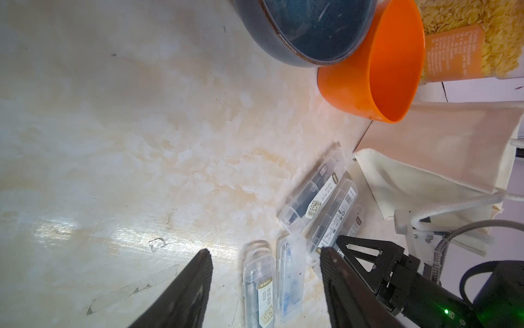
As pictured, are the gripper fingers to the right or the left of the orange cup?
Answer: Left
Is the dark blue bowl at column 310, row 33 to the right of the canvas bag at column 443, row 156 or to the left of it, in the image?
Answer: Left
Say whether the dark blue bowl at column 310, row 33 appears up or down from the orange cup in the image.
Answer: Up
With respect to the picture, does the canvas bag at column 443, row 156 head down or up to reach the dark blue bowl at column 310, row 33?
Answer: Up
